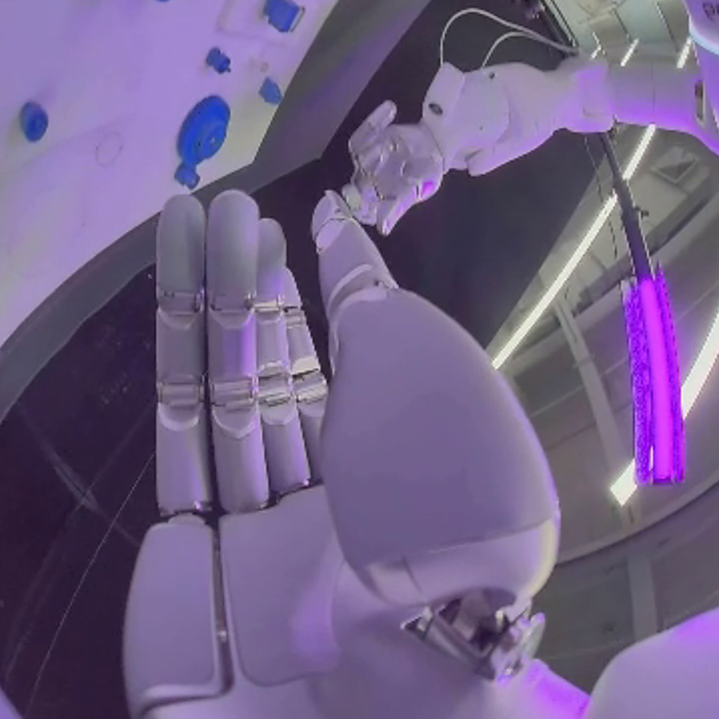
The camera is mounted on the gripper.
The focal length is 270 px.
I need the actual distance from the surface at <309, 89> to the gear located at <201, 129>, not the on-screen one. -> The distance is about 242 mm.
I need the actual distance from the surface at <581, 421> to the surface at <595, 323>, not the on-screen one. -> The distance is about 932 mm.
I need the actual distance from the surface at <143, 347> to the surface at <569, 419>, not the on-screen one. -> The distance is about 3205 mm.
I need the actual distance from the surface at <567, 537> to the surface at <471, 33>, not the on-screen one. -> The distance is about 2637 mm.
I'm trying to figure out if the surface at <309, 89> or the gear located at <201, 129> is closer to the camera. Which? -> The gear located at <201, 129> is the nearer one.
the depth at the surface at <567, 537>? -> That's 1651 mm.
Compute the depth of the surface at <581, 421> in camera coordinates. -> 2120 mm, roughly.
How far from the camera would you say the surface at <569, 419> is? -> I'd say 2233 mm.
